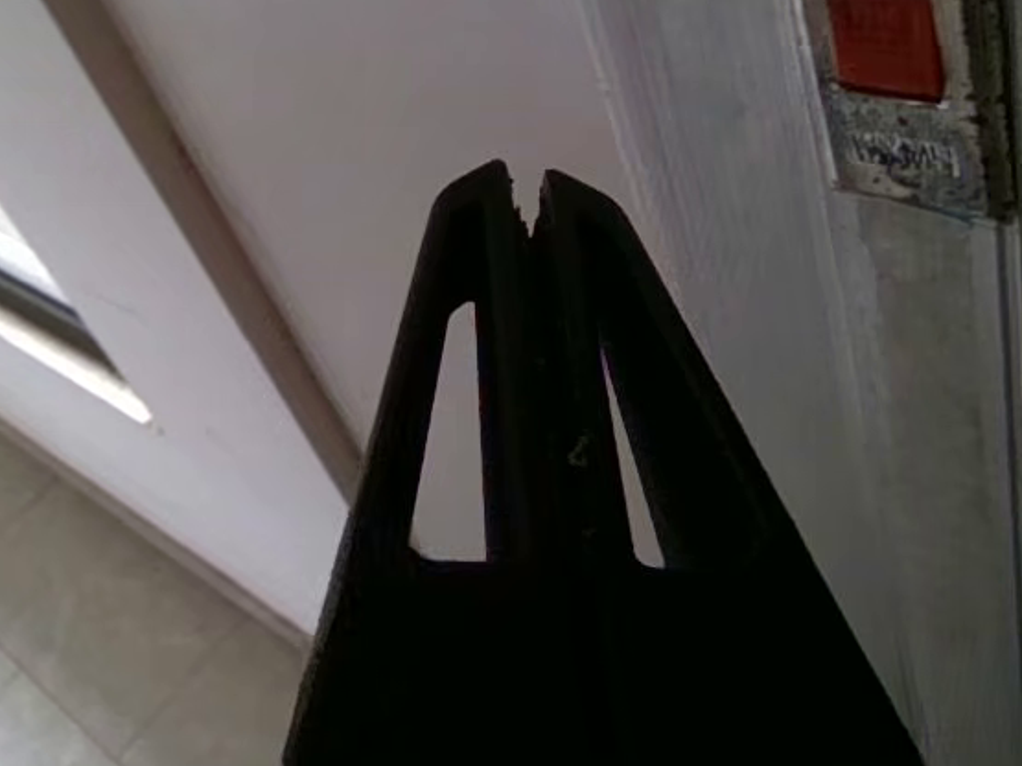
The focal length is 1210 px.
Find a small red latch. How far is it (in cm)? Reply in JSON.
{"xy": [882, 19], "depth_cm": 13.7}
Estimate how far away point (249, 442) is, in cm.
126.0
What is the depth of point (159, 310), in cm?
114.4
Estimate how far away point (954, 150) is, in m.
0.143
